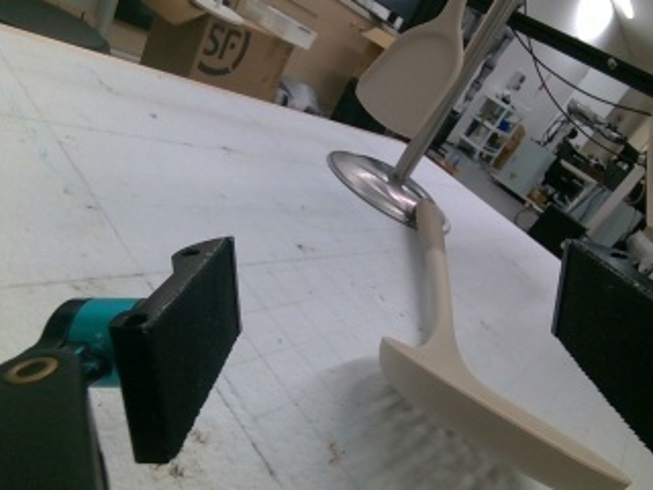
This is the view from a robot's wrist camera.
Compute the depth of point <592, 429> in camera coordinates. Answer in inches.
About 10.5 in.

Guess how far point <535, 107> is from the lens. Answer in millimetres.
About 4294 mm.

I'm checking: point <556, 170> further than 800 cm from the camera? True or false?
False.

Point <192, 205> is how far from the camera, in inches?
About 10.1 in.

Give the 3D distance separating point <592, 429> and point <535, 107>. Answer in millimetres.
About 4713 mm.

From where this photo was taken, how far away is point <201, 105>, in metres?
About 0.400 m.

